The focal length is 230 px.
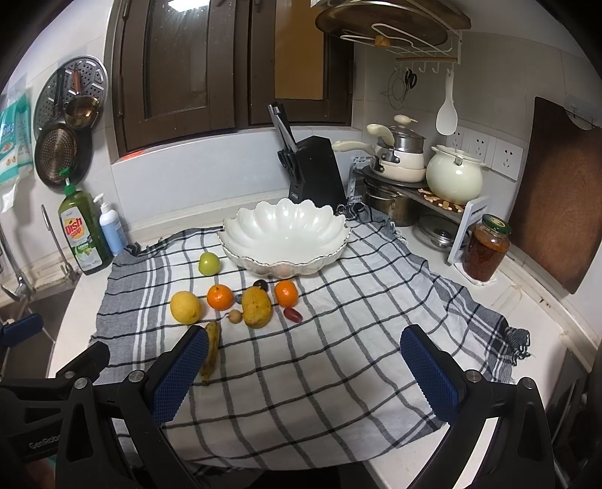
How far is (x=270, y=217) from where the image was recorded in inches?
23.54

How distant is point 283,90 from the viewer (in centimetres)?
58.5

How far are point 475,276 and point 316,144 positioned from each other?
512 mm

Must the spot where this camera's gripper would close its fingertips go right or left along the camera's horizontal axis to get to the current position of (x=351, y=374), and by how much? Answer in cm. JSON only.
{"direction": "right", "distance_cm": 6.5}

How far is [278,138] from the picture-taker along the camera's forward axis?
603 mm

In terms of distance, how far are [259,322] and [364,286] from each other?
21.7cm

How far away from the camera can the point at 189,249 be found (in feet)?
1.766

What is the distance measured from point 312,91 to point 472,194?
0.579 metres

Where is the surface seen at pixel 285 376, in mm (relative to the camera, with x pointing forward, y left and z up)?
(291, 26, -164)

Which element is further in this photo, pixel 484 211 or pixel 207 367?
pixel 484 211

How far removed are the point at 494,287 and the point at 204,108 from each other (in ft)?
2.906

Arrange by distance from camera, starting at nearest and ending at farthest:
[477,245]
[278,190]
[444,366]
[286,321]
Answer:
[444,366]
[286,321]
[477,245]
[278,190]

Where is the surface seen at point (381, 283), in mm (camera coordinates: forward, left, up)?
(450, -156, -51)

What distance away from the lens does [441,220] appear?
60.9cm

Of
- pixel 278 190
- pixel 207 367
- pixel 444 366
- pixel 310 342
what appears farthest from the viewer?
pixel 278 190

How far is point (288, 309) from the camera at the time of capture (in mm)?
376

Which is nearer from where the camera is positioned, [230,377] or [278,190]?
[230,377]

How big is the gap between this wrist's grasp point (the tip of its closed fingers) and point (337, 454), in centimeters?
21.4

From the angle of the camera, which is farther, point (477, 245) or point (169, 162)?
point (169, 162)

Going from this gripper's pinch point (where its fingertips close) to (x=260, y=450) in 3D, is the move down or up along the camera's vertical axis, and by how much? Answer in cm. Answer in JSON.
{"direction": "down", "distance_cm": 19.3}

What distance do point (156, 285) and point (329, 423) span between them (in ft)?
1.409

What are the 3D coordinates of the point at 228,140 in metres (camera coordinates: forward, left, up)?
(0.548, 0.206, 0.321)

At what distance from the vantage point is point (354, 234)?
60.4cm

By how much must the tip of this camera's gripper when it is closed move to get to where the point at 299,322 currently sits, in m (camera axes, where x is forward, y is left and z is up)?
(0.242, 0.009, -0.068)

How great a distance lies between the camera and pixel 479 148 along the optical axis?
45.4cm

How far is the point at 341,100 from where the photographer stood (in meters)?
0.662

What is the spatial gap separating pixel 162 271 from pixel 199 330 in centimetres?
46.4
